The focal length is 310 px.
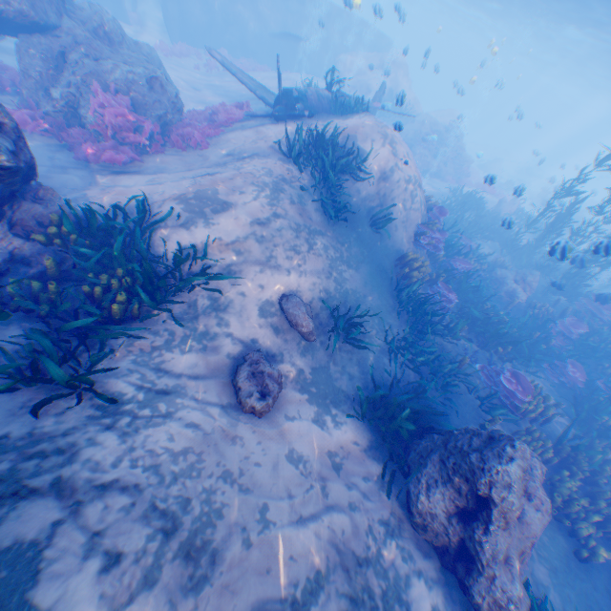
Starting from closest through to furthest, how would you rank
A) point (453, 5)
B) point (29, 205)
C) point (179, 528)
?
point (179, 528)
point (29, 205)
point (453, 5)

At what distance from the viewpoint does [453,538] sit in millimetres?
5027

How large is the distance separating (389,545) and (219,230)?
7.05 meters

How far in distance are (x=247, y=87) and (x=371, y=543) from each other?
17.0m

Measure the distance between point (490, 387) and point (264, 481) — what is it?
7.14m

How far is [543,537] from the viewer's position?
6594 millimetres

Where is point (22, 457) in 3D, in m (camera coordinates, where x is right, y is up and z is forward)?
(-3.20, -1.72, 3.45)

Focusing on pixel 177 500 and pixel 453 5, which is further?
pixel 453 5

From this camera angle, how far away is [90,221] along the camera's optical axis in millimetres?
6203

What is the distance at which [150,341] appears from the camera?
5859 millimetres

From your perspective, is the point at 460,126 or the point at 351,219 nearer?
the point at 351,219

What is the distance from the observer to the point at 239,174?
8641 mm

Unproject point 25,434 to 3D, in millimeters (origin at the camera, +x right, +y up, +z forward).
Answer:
(-3404, -1571, 3711)

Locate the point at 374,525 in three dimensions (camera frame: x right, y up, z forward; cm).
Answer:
(116, -368, 511)

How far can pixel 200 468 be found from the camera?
4.27 meters

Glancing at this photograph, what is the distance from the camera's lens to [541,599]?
568 cm

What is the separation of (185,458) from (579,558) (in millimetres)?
8472

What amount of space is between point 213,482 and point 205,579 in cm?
107

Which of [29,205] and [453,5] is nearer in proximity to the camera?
[29,205]

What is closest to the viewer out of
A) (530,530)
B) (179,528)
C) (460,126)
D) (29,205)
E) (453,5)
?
(179,528)

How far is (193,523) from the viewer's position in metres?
3.63

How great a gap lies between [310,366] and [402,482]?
299cm

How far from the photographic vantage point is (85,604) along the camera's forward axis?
2629mm
